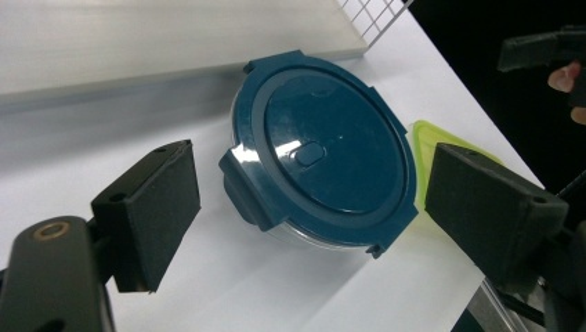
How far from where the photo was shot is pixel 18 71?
7.13 inches

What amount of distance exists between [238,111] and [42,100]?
13.1cm

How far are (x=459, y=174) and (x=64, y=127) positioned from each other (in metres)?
0.23

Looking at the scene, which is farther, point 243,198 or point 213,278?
point 213,278

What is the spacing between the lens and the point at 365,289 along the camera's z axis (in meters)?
0.25

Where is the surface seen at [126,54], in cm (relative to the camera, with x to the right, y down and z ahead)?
(-12.3, -8.2, 22.0)

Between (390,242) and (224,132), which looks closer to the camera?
(390,242)

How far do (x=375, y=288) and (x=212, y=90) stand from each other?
21.9 cm

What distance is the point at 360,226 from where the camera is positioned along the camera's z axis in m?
0.18

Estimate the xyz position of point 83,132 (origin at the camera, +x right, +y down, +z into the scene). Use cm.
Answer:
(-13.9, -2.3, 19.7)

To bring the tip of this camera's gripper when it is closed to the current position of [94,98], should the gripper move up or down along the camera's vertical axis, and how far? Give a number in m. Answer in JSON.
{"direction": "up", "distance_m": 0.043}

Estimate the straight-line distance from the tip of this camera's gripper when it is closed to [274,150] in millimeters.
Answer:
70

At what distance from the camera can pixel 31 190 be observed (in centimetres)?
17.0

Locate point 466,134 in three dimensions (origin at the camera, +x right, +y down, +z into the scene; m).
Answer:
(0.257, -0.047, 0.443)

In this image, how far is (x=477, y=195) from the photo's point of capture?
87mm

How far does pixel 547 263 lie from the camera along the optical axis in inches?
2.86

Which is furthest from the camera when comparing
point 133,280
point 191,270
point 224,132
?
point 224,132

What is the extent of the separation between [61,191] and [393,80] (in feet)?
1.26

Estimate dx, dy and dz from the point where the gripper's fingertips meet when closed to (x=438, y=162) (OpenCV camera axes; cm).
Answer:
(4.5, 0.3, -0.5)

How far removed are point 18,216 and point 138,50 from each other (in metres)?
0.14

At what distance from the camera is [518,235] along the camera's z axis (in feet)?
0.25

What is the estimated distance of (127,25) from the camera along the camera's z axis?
231 mm

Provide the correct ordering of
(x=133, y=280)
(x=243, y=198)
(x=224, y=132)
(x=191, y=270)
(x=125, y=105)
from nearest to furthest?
(x=133, y=280), (x=243, y=198), (x=191, y=270), (x=125, y=105), (x=224, y=132)

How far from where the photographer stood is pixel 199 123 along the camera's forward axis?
241 mm

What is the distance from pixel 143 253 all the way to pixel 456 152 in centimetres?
9.5

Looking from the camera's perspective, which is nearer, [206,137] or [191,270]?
[191,270]

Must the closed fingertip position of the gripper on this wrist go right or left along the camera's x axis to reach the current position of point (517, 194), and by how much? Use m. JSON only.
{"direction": "right", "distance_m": 0.052}
